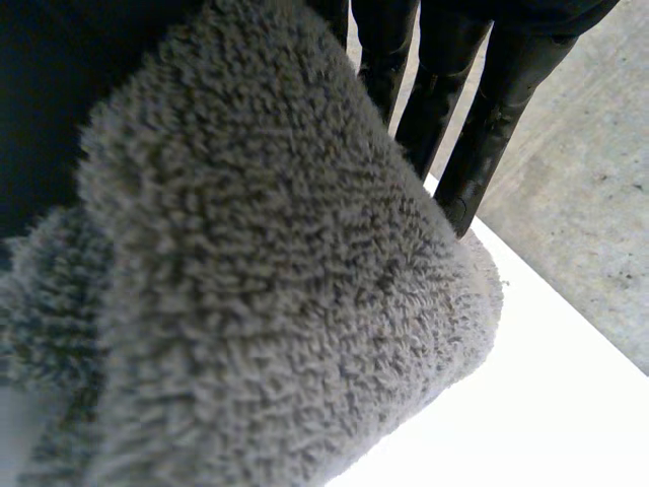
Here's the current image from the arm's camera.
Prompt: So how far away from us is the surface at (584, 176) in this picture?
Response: The surface at (584, 176) sits about 54.8 centimetres away.

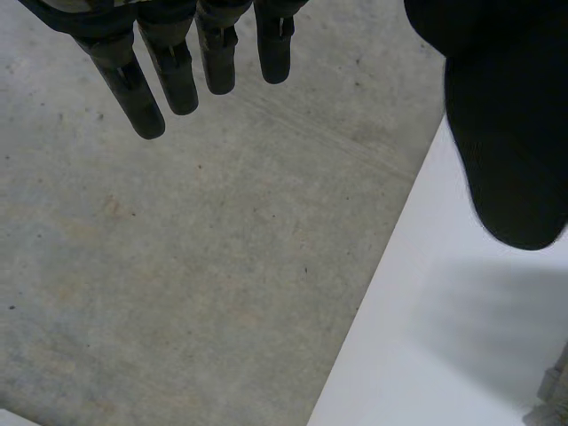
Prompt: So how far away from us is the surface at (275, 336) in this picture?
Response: The surface at (275, 336) sits about 52.9 centimetres away.

